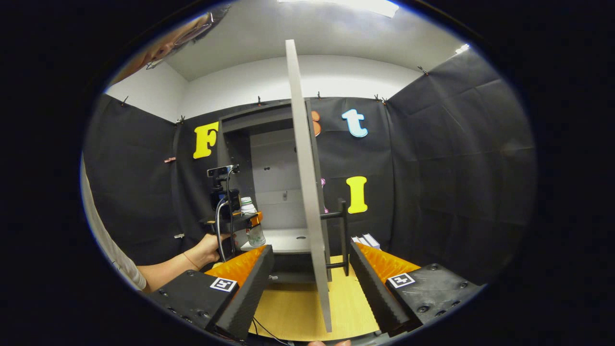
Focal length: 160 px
Between the open cabinet door seen at column 307, row 182 and the surface at column 265, row 62, the more distant from the lens is the surface at column 265, row 62.
The depth of the surface at column 364, row 152 is 1.04 m.
The surface at column 378, row 223 sits 1.02 m from the camera.
